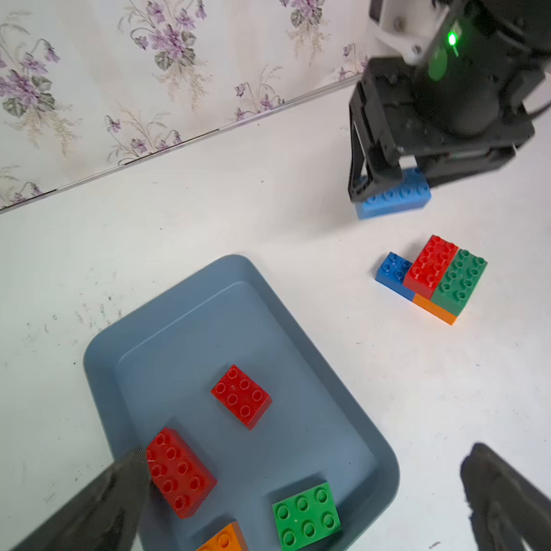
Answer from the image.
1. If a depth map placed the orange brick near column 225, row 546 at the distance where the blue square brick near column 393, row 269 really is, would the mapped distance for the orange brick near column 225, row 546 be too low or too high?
Too high.
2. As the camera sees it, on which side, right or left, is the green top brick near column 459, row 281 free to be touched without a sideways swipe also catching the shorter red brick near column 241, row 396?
Right.
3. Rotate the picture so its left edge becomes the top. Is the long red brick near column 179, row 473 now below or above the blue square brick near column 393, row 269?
Above.
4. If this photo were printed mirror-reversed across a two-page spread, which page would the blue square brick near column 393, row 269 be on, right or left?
Left.
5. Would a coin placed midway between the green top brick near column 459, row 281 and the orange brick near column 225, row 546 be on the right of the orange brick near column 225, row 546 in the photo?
Yes.
